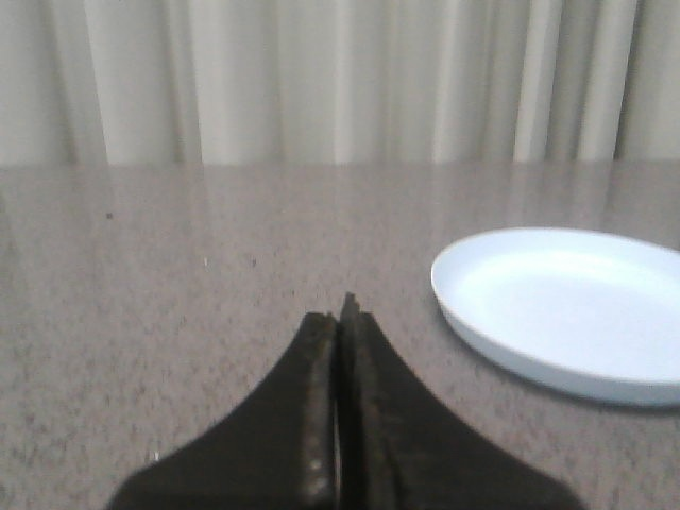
Operator: checking depth order, the spot at [168, 290] or the spot at [492, 361] nearer the camera?
Robot: the spot at [492, 361]
Operator: If you stretched a string from the spot at [369, 323] straight to the spot at [168, 290], how long would it be in centimetres?
Robot: about 28.2 centimeters
Operator: I need the actual distance from the spot at [12, 444] to the spot at [492, 361], not the on-screen one. Give it in centimetres.
Robot: about 23.1 centimeters
Operator: Tell me the distance from the viewpoint to the spot at [369, 323]. Give it in centimetres.
Robot: about 11.3 centimeters
Operator: Could you estimate how far the spot at [427, 287] is from the camera in centimetres?
Robot: about 36.4 centimeters
Operator: Which of the two, the spot at [12, 444] or the spot at [352, 468], is further from the camera?
Robot: the spot at [12, 444]
Operator: Tell me if the spot at [435, 458] is beyond 9.9 centimeters from the camera.
Robot: no
